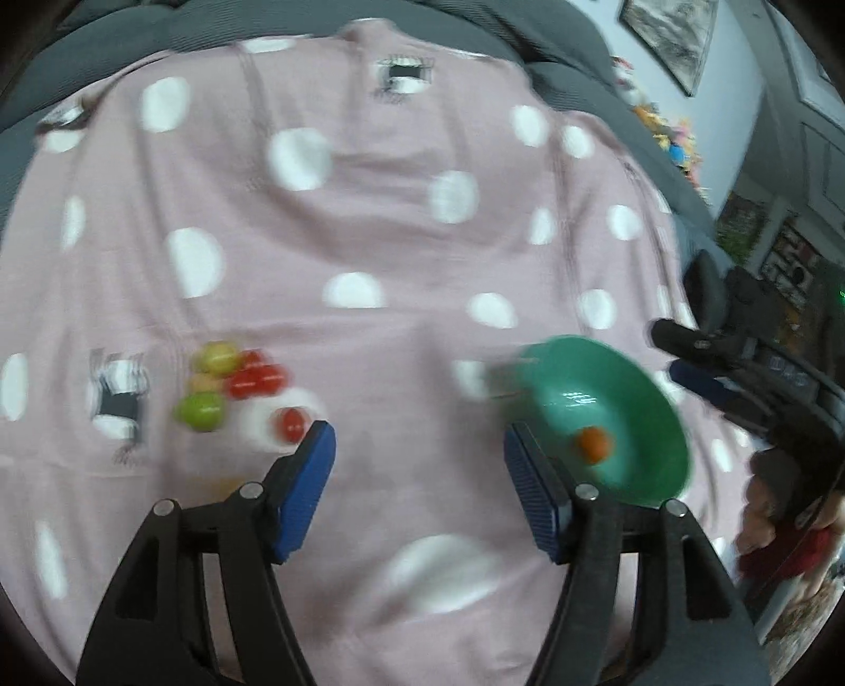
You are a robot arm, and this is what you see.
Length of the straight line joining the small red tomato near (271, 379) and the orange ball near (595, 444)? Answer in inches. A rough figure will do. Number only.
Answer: 12
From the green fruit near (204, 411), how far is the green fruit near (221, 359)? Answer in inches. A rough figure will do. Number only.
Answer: 2
